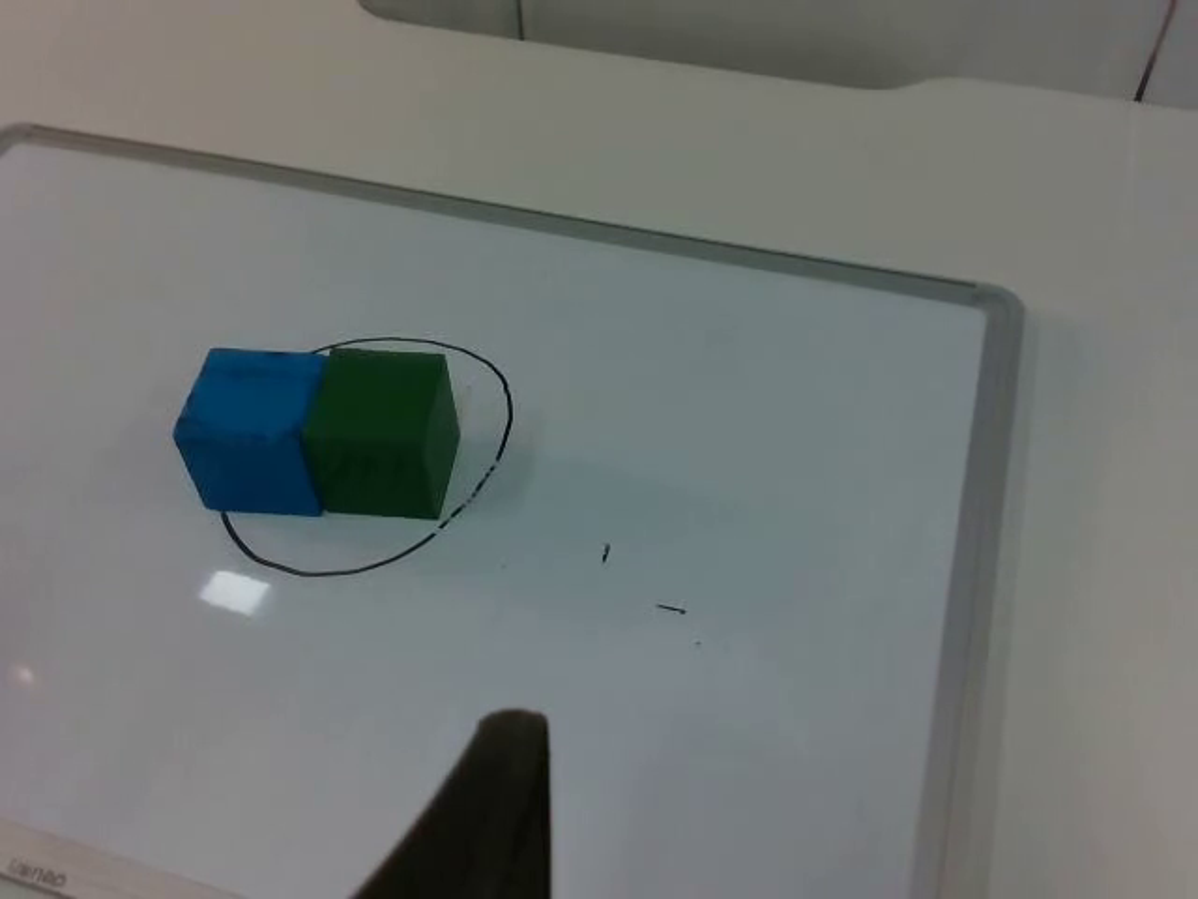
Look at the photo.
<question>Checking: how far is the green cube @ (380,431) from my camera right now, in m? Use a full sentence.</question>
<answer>From the viewpoint of this photo, the green cube @ (380,431) is 0.435 m away.</answer>
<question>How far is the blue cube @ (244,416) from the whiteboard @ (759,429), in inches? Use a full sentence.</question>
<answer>The real-world distance between the blue cube @ (244,416) and the whiteboard @ (759,429) is approximately 8.5 in.</answer>
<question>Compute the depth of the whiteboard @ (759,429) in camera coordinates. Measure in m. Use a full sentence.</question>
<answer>The whiteboard @ (759,429) lies at roughly 0.499 m from the camera.</answer>
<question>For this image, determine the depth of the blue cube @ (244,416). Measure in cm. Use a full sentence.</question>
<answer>The blue cube @ (244,416) sits 44.2 cm from the camera.</answer>
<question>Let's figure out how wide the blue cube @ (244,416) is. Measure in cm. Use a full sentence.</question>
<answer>Side to side, the width of the blue cube @ (244,416) is about 4.7 cm.</answer>
